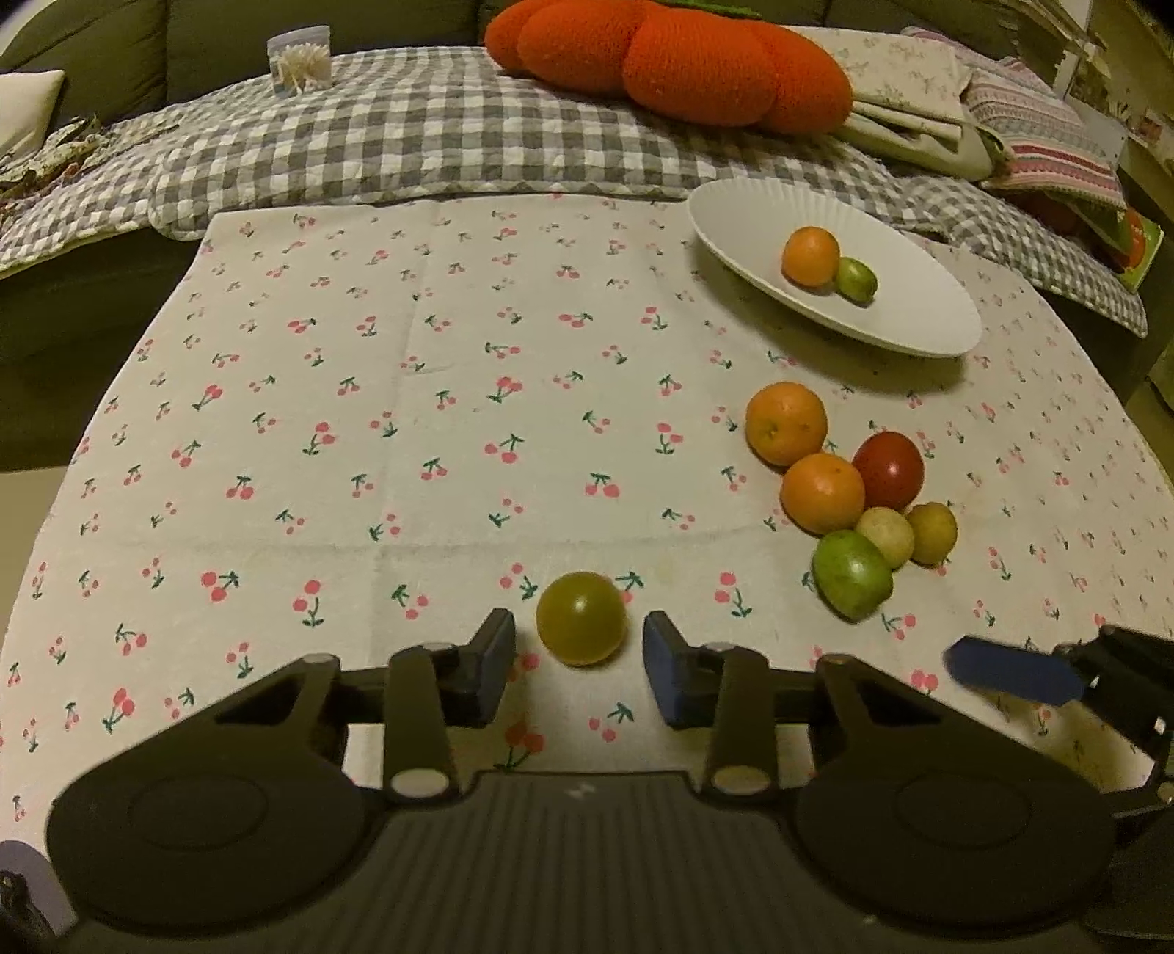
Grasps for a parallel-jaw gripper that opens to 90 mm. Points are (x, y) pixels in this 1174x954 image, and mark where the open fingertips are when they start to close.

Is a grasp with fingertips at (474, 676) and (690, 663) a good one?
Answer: No

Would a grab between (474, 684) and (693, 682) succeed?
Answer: No

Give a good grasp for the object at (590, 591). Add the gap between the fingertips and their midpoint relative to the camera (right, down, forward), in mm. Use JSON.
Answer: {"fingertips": [[503, 609], [655, 646]], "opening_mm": 50, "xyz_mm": [0, 43, 171]}

